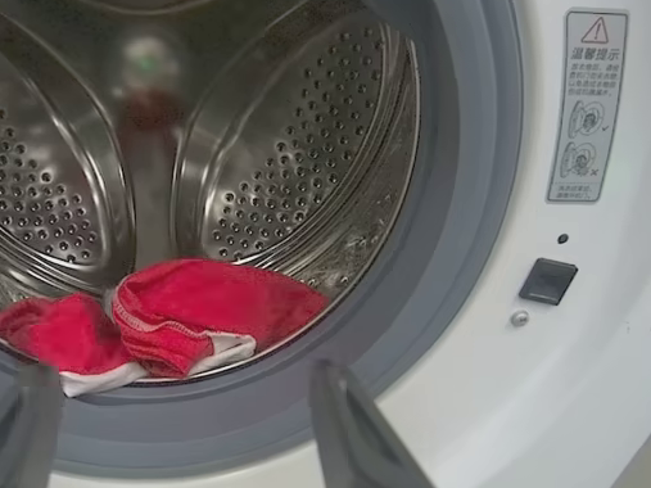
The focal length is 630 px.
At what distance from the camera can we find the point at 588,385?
0.343m

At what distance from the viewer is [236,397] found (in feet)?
1.172

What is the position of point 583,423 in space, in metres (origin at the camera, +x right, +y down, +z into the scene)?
(0.132, 0.095, 0.354)

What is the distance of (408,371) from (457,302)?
0.048m

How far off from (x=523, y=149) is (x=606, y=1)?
6.3cm

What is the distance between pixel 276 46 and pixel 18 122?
0.241m

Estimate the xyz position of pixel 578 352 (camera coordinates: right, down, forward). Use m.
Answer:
(0.125, 0.056, 0.344)

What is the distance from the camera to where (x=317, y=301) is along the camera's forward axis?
1.328 feet

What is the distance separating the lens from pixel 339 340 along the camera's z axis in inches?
13.79

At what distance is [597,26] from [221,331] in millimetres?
251

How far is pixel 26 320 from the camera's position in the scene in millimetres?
352

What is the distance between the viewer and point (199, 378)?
1.250 ft

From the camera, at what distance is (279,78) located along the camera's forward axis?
0.539 meters

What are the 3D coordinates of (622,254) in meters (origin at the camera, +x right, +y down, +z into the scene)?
(0.136, 0.006, 0.326)

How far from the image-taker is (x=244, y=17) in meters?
0.512

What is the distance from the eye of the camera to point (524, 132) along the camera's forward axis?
0.295m

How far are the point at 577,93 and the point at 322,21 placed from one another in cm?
27.8
